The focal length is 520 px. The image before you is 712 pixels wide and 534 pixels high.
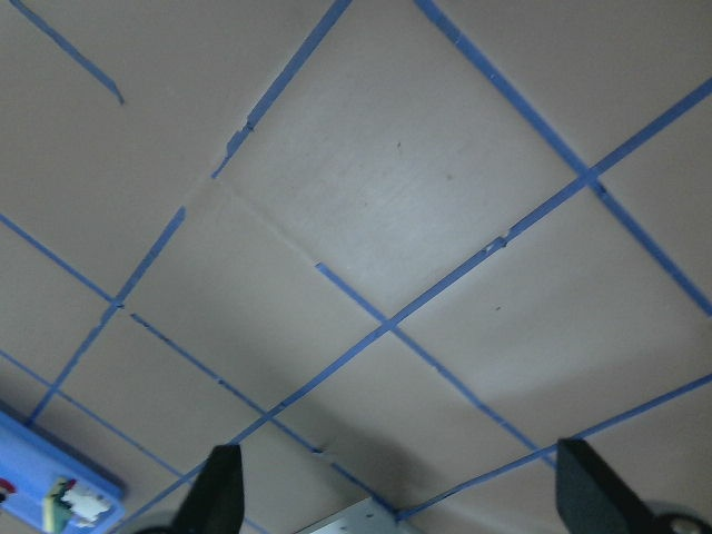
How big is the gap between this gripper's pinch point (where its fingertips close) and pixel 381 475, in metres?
0.587

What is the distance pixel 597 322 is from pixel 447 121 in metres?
0.246

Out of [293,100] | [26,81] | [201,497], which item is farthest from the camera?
[26,81]

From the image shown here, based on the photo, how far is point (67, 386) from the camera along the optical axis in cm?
74.7

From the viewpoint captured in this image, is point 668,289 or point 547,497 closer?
point 668,289

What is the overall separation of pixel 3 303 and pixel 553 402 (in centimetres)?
69.7

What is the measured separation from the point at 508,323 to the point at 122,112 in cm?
42.9

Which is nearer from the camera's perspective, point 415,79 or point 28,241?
point 415,79

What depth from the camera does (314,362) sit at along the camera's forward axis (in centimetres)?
61.4

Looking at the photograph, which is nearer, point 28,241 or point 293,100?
point 293,100

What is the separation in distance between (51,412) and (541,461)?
711 millimetres

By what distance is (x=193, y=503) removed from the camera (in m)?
0.114

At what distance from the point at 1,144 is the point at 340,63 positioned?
1.249ft

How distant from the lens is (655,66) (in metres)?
0.377

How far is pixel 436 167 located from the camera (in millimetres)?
454

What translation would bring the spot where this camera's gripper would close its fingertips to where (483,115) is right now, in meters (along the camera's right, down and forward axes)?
(0.090, -0.181, 0.261)

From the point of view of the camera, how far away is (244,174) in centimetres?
49.8

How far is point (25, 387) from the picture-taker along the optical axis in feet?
2.534

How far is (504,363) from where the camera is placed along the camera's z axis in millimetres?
553

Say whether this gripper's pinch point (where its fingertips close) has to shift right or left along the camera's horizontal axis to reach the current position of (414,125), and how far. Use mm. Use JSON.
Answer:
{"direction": "right", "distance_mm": 36}

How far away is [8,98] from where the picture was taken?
1.669 feet

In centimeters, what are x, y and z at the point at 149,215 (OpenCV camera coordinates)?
(-22.1, -5.5, 54.9)

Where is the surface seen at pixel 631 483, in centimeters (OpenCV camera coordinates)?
(32.3, 25.6, 61.0)

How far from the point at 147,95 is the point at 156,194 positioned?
0.335 feet

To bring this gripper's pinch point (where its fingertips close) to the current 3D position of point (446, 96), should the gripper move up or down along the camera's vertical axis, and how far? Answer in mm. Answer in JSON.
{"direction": "up", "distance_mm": 196}

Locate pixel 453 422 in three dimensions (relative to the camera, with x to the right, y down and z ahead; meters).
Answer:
(0.113, 0.185, 0.617)

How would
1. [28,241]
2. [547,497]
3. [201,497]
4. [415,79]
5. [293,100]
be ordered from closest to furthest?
[201,497] → [415,79] → [293,100] → [28,241] → [547,497]
